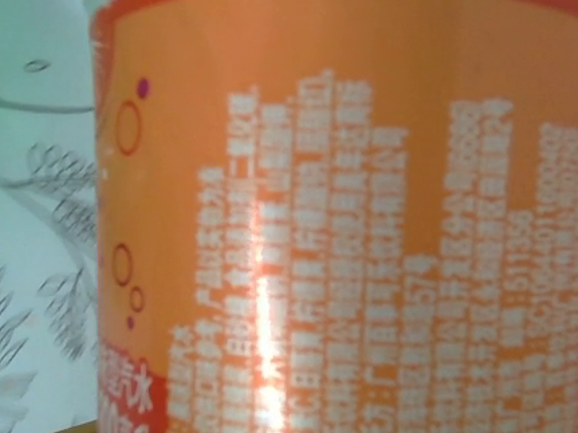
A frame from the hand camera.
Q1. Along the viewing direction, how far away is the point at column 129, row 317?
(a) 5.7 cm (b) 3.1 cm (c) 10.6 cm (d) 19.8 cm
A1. a

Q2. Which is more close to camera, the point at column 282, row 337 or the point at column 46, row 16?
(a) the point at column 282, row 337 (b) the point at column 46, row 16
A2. a

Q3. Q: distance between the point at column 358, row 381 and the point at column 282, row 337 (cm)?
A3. 0.8 cm

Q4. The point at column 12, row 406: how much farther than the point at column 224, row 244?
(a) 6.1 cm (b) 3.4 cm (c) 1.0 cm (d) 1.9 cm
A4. a

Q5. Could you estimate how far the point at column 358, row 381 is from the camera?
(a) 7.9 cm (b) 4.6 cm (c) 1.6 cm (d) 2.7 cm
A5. b

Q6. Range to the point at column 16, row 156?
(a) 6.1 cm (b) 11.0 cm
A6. b

